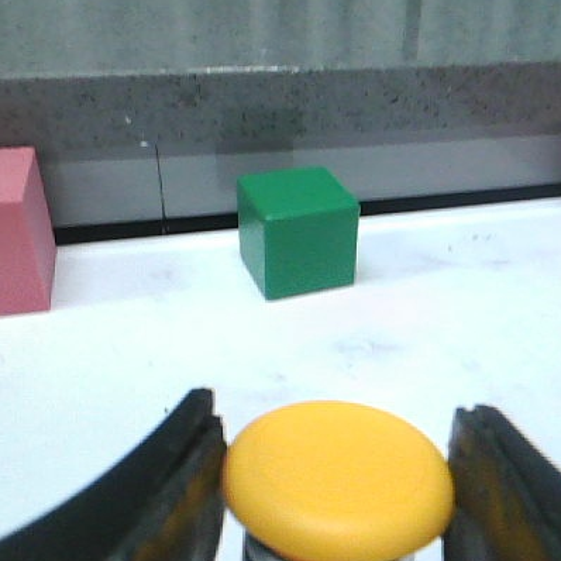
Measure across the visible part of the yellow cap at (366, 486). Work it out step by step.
True span ≈ 3.5 cm
Edges: (223, 486), (451, 486)
Span in the image = 451 - 223 = 228 px
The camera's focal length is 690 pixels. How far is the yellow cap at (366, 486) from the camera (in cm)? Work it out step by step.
Distance from the camera = focal length × true span / span in the image = 690 × 3.5 / 228 = 10.6 cm
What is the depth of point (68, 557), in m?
0.07
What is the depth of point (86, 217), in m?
0.39
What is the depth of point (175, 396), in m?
0.28
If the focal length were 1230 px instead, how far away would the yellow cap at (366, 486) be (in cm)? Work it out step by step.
Distance from the camera = focal length × true span / span in the image = 1230 × 3.5 / 228 = 18.9 cm
